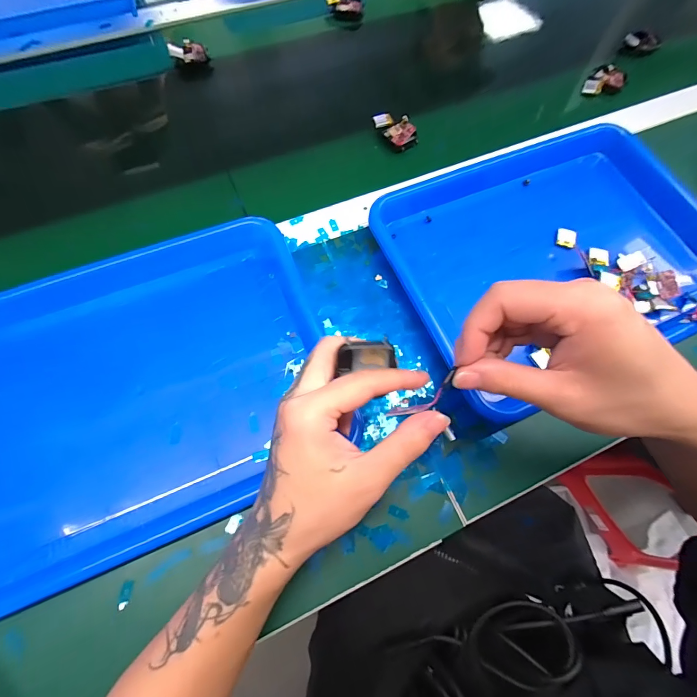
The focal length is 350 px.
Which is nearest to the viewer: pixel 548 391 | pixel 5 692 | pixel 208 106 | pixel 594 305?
pixel 594 305

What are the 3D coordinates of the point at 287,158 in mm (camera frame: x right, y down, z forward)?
(-277, -866, 1596)

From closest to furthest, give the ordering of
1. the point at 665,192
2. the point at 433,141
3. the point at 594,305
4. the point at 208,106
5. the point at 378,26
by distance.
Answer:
the point at 594,305 < the point at 665,192 < the point at 378,26 < the point at 433,141 < the point at 208,106

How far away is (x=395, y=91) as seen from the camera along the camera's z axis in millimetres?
1242

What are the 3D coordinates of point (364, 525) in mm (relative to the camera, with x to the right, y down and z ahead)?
(13, 144, 285)

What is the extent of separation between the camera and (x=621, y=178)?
0.407 metres

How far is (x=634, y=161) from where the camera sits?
39.5cm

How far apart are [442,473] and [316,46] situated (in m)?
1.498

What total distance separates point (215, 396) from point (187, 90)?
5.498 ft

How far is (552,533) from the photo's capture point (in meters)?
0.429

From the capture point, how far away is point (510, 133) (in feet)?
3.895

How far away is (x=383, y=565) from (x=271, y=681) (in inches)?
36.31

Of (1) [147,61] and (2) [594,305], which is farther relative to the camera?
(1) [147,61]

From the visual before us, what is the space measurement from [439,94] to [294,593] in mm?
1442

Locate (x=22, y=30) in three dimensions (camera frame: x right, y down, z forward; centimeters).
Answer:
(-42.0, -40.9, 45.1)

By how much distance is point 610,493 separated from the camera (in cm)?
95.5

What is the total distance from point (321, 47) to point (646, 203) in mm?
1301

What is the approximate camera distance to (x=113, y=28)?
490 millimetres

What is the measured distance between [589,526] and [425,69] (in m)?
1.441

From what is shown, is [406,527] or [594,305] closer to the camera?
[594,305]

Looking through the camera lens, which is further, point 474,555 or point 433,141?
point 433,141

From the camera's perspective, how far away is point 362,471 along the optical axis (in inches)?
7.45

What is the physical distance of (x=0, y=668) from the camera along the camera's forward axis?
0.242 metres
